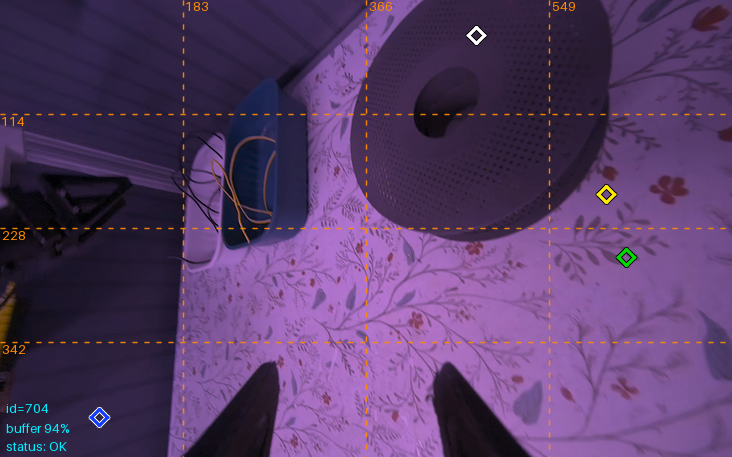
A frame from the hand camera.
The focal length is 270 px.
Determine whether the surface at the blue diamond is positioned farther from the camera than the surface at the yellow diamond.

Yes

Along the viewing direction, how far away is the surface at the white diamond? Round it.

8 inches

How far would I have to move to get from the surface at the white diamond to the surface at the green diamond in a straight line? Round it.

7 inches

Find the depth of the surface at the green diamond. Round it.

8 inches

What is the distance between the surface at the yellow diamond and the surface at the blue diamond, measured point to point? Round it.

38 inches

